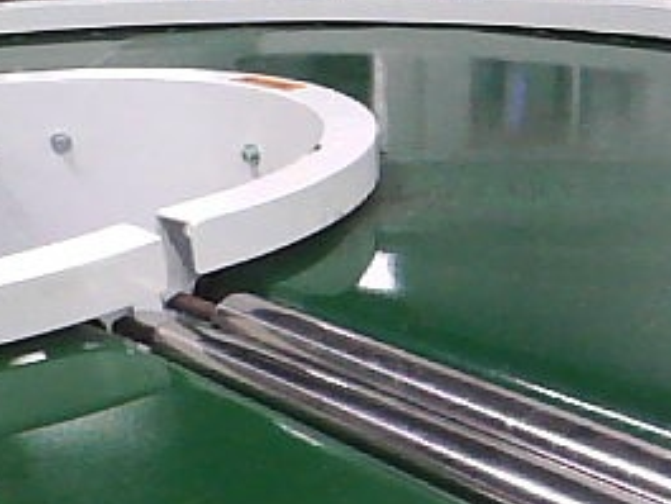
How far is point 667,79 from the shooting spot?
3.910 ft

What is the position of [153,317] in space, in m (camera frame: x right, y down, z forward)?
(-0.098, 0.036, 0.675)

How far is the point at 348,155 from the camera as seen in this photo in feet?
2.713

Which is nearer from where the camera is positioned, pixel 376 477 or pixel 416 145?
pixel 376 477

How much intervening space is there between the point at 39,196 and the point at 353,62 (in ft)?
1.268

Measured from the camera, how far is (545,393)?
57.0cm

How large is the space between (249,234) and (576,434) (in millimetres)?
263

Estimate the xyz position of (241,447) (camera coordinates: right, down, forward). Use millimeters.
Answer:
(-39, 83, 529)

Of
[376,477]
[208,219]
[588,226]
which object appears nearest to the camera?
[376,477]

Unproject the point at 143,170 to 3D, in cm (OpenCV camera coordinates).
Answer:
(-17.3, -7.3, 113.9)

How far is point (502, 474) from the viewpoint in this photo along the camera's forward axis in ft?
1.634

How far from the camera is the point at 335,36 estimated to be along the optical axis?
1521mm

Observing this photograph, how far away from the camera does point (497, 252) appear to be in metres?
0.752

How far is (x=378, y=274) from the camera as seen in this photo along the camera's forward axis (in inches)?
28.57

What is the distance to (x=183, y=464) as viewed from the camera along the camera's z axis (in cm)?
51.6

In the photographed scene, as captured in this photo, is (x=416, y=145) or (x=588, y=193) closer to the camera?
(x=588, y=193)

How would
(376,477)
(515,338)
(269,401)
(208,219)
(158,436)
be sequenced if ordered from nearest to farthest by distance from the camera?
1. (376,477)
2. (158,436)
3. (269,401)
4. (515,338)
5. (208,219)

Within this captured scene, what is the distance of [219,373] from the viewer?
0.608 m

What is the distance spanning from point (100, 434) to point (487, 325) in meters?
0.212

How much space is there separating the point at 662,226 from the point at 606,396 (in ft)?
0.809

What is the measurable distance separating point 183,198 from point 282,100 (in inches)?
6.23

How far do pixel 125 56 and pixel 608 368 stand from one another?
1.011 meters

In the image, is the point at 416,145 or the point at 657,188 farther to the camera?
the point at 416,145
